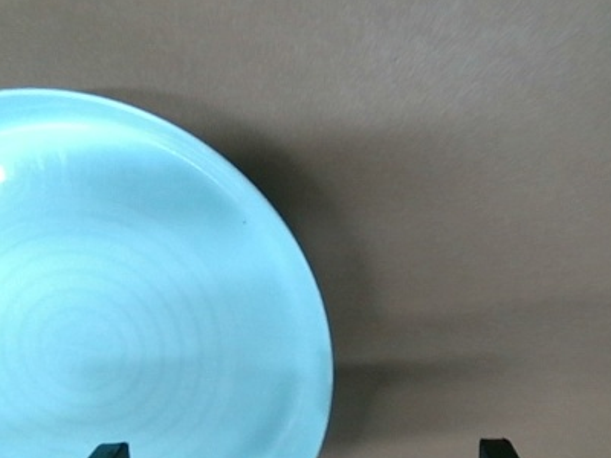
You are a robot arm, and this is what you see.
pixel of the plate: (80, 327)
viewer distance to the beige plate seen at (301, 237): No beige plate visible
